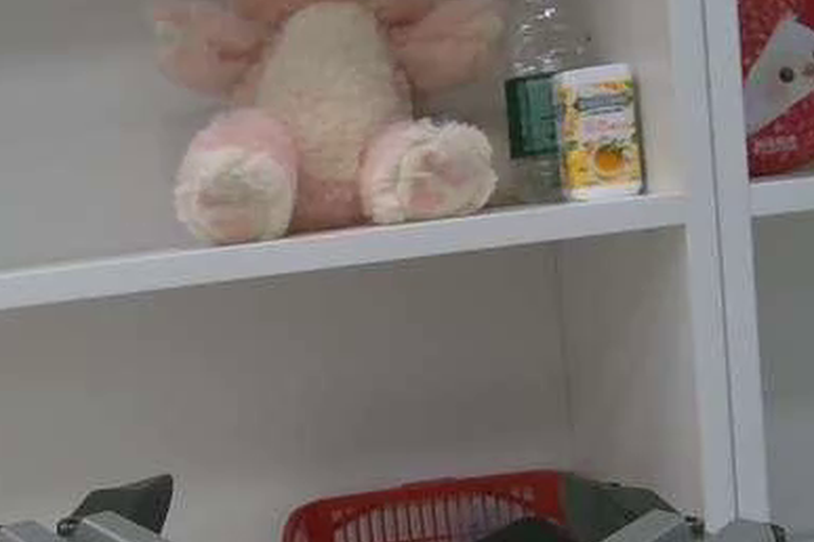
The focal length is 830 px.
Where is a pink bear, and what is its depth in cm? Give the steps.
Pixel: (352, 17)
Edges: (170, 76), (500, 36)
Size in the image = √((500 − 170)² + (76 − 36)²) = 332 px
Actual size ≈ 22.8 cm
Depth = focal length × actual size / size in the image = 830 × 22.8 / 332 = 57.0 cm
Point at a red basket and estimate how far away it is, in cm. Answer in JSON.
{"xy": [413, 522], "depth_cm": 71.0}
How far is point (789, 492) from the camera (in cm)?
73.7
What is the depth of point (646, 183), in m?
0.51
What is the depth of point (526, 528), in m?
0.69
